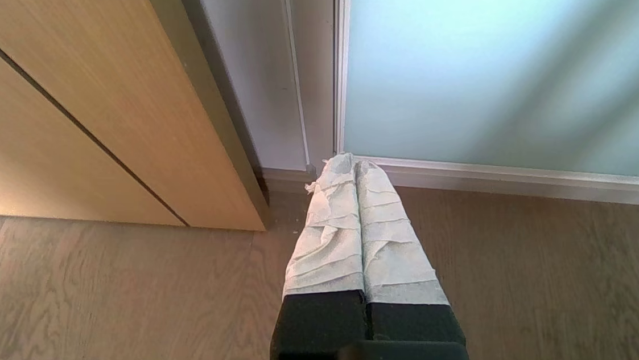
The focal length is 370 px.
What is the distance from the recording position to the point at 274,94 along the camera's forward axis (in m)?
0.50

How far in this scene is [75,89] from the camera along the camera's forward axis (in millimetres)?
330

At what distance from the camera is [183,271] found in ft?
2.25

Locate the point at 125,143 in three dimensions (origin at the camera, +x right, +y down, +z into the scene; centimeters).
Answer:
(-21.9, -4.1, 41.5)

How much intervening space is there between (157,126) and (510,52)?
0.41 meters

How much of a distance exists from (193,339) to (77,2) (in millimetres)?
559

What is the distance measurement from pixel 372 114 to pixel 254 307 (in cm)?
39.4

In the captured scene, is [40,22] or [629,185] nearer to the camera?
[40,22]

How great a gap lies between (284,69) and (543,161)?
1.662 ft

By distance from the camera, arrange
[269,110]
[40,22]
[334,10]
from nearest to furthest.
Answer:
[40,22], [334,10], [269,110]

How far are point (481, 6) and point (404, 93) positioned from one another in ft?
0.52

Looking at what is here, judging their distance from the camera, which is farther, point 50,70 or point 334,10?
point 334,10

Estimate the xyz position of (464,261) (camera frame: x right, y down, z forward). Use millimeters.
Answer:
(275, 155, 699)

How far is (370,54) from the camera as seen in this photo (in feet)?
1.51

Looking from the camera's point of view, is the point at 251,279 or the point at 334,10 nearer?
the point at 334,10

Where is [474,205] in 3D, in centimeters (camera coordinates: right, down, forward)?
(31.4, 5.3, 74.8)

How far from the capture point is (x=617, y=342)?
0.63m

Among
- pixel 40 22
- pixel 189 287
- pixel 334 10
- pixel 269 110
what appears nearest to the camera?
pixel 40 22

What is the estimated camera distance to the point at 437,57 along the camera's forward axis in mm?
457

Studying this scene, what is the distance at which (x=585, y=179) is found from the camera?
0.70 m

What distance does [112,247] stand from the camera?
0.70 metres

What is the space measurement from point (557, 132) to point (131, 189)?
659 mm

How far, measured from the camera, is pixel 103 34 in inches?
10.54
